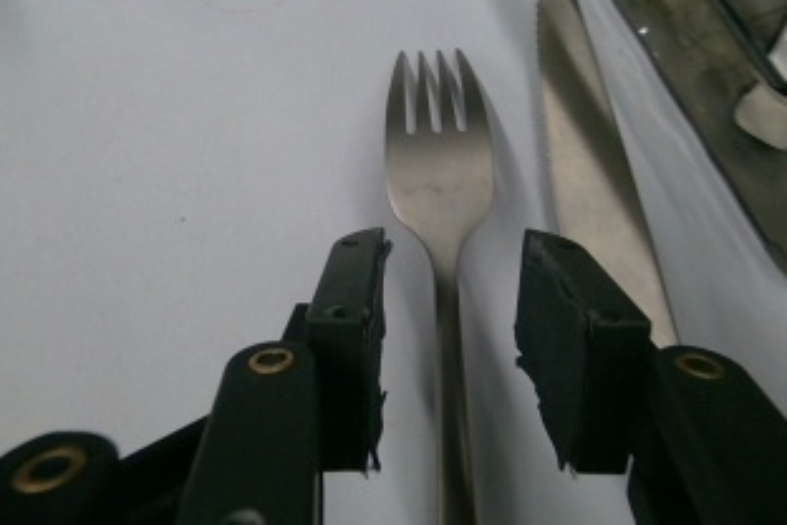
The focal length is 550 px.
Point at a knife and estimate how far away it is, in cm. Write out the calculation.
Pixel: (594, 188)
Opposite edges: (550, 160), (621, 140)
Span in pixels = √((621 − 550)² + (160 − 140)²) = 74 px
Physical span ≈ 1.8 cm
Distance from the camera = focal length × physical span ÷ span in pixels = 550 × 1.8 ÷ 74 = 13.4 cm
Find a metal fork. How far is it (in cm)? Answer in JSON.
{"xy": [440, 162], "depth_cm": 11.5}
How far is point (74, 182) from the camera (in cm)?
14.4
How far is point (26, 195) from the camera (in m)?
0.14
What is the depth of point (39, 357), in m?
0.13
